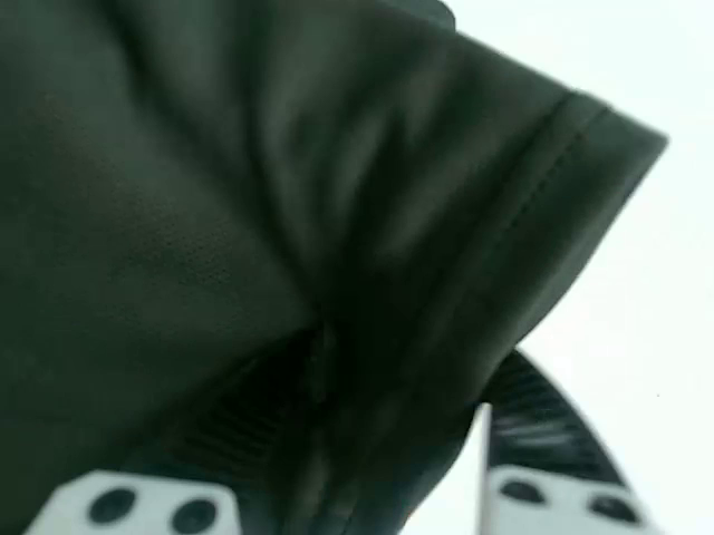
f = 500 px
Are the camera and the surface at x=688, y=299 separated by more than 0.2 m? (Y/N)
Y
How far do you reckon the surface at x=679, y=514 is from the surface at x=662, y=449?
Looks like 0.040 m.
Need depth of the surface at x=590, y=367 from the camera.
Looks like 0.243 m.
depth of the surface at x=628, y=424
The camera is 0.251 m from the surface at x=628, y=424.
